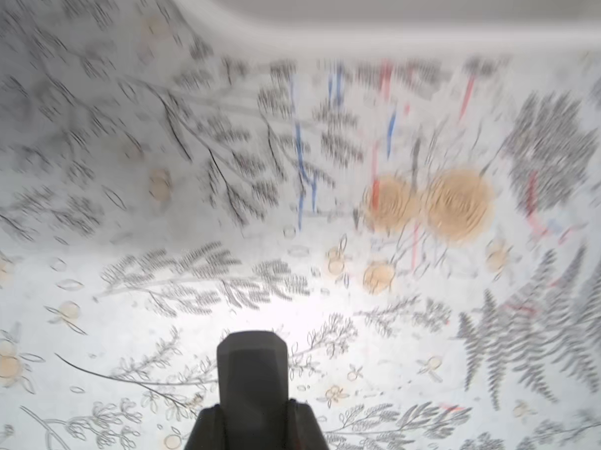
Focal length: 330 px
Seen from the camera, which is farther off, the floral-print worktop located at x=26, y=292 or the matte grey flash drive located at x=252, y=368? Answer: The floral-print worktop, by depth.
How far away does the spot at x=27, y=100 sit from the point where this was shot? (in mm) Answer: Approximately 130 millimetres.
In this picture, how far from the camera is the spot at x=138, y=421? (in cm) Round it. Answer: About 17 centimetres.
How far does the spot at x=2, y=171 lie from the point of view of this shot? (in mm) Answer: I'd say 131 millimetres.
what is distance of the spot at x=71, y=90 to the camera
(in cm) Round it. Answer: The camera is 13 centimetres from the spot at x=71, y=90.
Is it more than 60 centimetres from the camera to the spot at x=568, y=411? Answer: No
